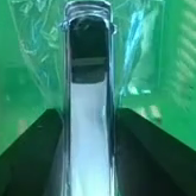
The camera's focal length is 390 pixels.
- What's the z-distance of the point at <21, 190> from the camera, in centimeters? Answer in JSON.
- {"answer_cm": 6.2}
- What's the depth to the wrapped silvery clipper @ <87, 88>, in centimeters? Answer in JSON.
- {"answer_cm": 10.3}
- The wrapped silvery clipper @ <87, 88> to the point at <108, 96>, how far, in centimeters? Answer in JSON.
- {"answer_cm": 0.6}
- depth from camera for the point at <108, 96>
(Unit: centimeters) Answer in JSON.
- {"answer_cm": 10.4}
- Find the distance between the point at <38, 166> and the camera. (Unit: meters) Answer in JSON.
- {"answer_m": 0.070}
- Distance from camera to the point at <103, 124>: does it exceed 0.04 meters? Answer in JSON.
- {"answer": true}
